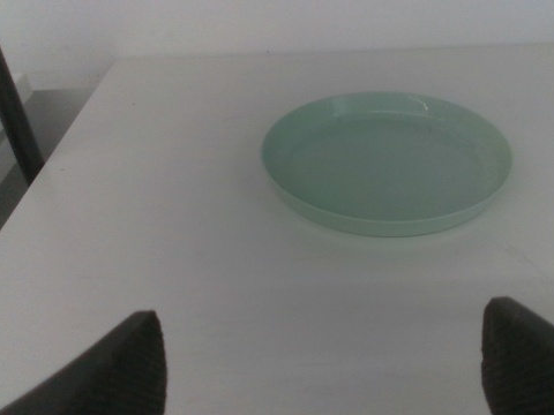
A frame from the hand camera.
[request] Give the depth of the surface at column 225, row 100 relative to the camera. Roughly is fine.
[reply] 52 centimetres
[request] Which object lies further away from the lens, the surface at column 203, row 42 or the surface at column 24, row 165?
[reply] the surface at column 203, row 42
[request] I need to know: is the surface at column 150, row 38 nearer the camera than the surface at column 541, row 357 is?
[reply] no
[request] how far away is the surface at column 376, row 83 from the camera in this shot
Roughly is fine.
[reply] 53 centimetres
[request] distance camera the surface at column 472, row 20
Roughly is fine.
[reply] 57 centimetres
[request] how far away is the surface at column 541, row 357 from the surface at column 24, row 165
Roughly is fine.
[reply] 43 centimetres
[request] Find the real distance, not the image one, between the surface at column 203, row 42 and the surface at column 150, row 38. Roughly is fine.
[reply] 6 centimetres
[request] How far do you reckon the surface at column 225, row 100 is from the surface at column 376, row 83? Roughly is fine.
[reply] 15 centimetres
